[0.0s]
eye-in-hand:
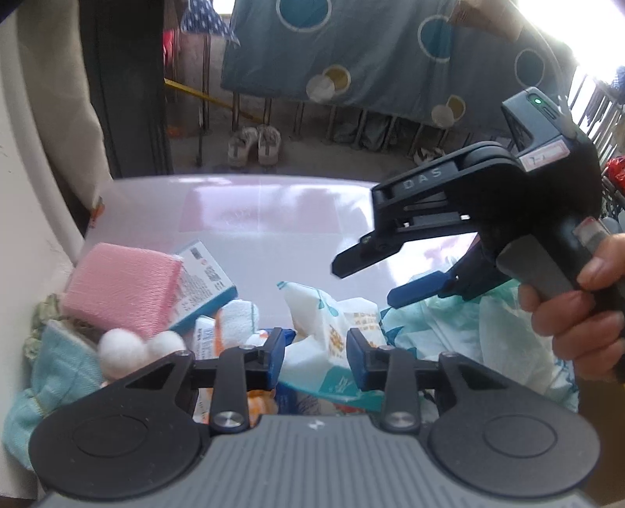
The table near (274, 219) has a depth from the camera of 12.8 inches.
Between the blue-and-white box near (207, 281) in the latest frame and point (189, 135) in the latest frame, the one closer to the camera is the blue-and-white box near (207, 281) in the latest frame.
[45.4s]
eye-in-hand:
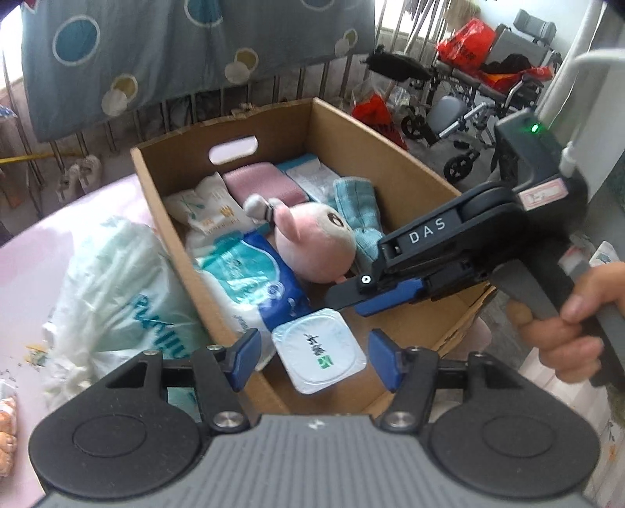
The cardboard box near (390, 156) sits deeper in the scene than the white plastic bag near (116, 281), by 4.9 inches.
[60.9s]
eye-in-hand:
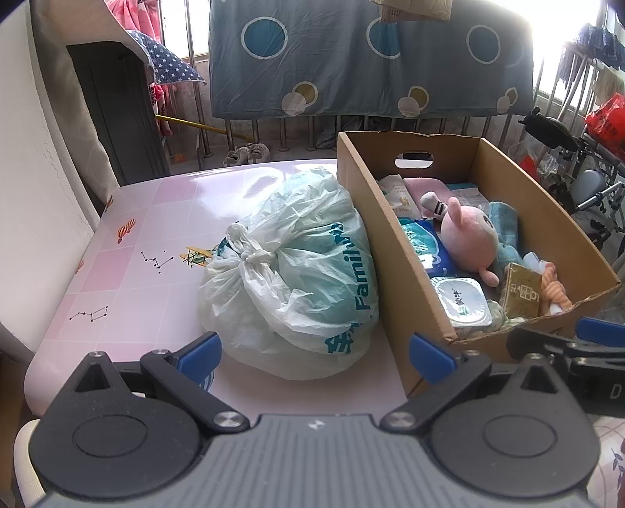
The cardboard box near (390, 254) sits 10.4 inches from the camera.
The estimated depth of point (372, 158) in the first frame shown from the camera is 52.9 inches.
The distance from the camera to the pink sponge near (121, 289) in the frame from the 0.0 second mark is 8.1 inches.
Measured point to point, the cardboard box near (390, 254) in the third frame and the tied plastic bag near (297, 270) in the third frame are 3.5 inches apart.
